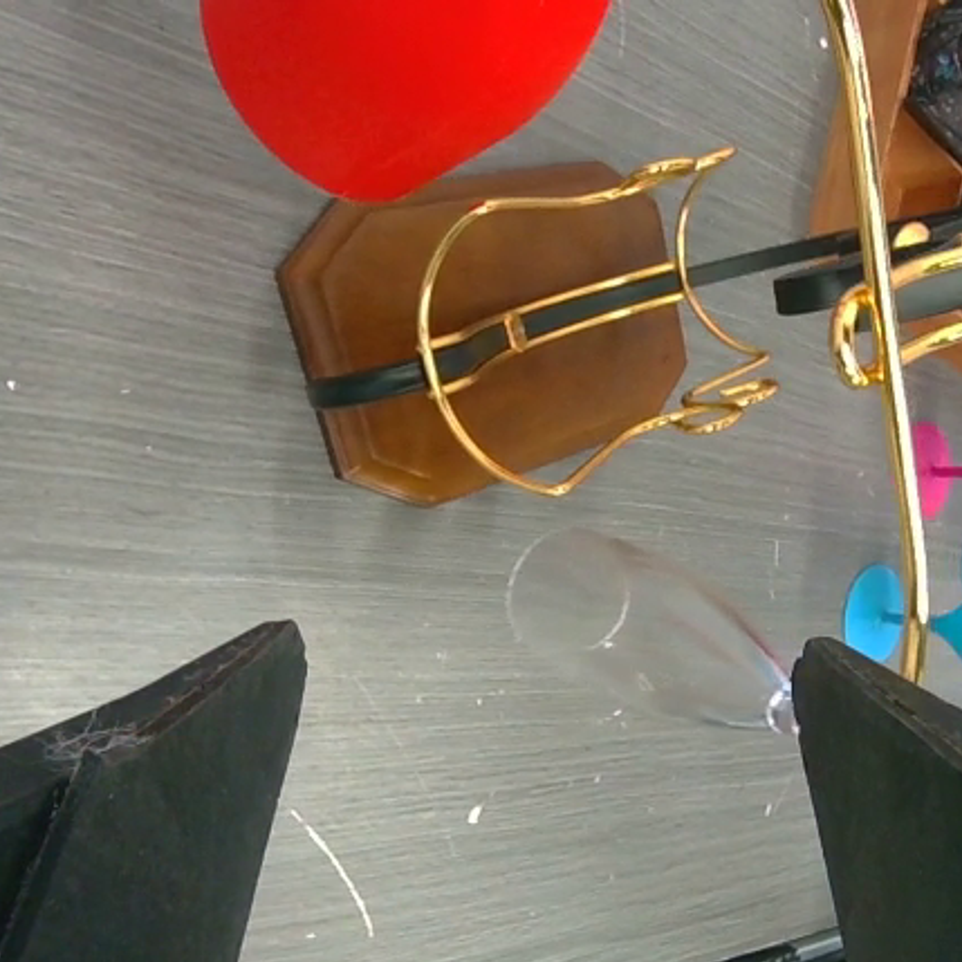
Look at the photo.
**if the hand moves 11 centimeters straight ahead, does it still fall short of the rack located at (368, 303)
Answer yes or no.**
Yes

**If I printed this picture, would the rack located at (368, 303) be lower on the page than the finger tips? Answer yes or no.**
No

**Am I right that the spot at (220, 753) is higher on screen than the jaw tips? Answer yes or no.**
No

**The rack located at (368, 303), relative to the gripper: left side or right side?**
Left

